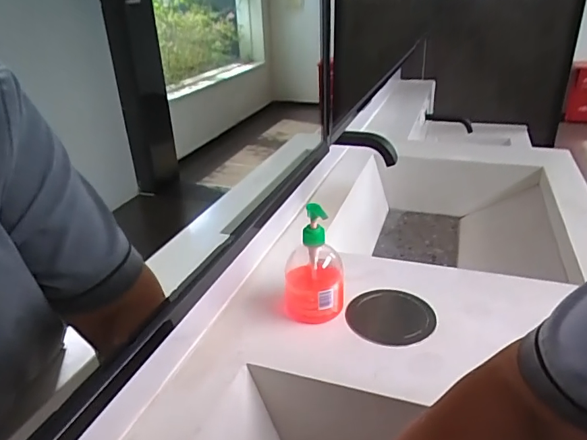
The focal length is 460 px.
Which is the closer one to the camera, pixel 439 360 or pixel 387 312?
pixel 439 360

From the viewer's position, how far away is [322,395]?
0.572m

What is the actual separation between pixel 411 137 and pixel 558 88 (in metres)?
1.081

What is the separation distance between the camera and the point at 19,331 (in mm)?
387

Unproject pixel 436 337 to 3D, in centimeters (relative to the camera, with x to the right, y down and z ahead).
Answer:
(19.1, 15.7, 61.4)

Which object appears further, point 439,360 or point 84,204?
point 439,360

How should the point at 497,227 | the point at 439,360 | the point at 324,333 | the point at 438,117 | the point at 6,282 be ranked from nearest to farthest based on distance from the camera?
the point at 6,282, the point at 439,360, the point at 324,333, the point at 497,227, the point at 438,117

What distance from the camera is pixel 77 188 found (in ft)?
1.344

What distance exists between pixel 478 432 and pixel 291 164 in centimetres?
103.0

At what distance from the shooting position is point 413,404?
0.525m

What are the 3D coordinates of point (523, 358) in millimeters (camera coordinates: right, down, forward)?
(157, 95, 315)

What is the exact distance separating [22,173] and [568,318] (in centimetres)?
41.0

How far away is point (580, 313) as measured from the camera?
11.52 inches

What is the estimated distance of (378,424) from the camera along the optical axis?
560 millimetres

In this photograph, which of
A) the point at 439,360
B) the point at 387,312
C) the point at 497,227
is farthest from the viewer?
the point at 497,227

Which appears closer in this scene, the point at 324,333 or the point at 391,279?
the point at 324,333

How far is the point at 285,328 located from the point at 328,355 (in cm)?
8.5

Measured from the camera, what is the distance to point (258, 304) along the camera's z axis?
699mm

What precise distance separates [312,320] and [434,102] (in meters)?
1.505

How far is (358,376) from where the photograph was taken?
0.560 metres

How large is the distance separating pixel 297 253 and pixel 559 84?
75.92 inches

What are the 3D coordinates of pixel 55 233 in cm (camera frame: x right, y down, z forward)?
(-19.7, 1.1, 38.2)

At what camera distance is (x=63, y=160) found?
39.5cm
